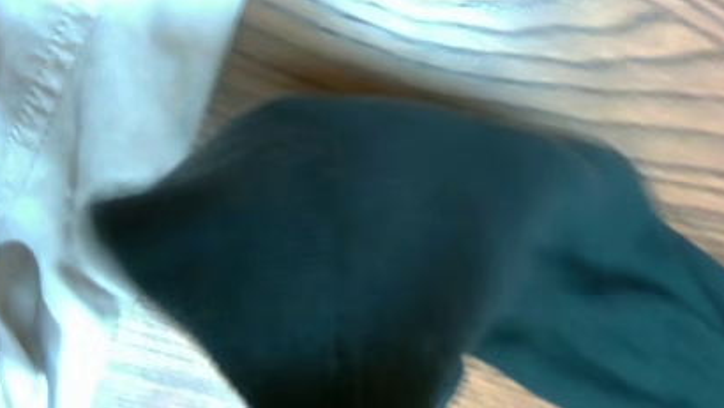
Work out how far the spot at (657, 189) is from the camera's viewpoint. (Unit: inches)

9.2 inches

Based on this photo, what's the distance between the spot at (719, 128) and the black cloth at (380, 249) in inches?

5.8 inches

Please compare the spot at (678, 184) and the black cloth at (380, 249) and say which is nearer to the camera.

the black cloth at (380, 249)

Along the viewing direction, how far away is the spot at (241, 163) in inches?

7.3 inches

What's the straight distance from the spot at (334, 138) over to the spot at (557, 234) in inches?

3.9 inches

Tell me which of the spot at (334, 138) and the spot at (719, 128) sits nearer to the lens.

the spot at (334, 138)

Work out how far the spot at (610, 90) is from the camera's viewpoint. (Unit: inches)

8.3 inches

